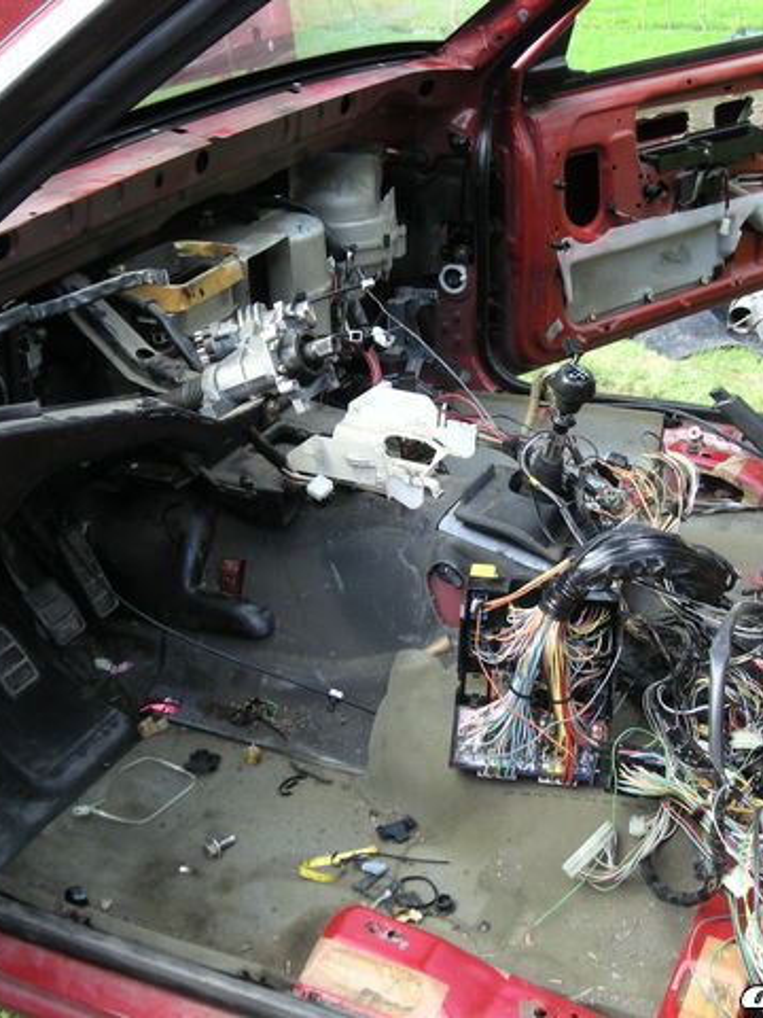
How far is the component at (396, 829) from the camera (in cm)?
146.3
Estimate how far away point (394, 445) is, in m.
1.62
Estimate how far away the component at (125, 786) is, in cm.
153.0
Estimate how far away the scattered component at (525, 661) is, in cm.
155.9
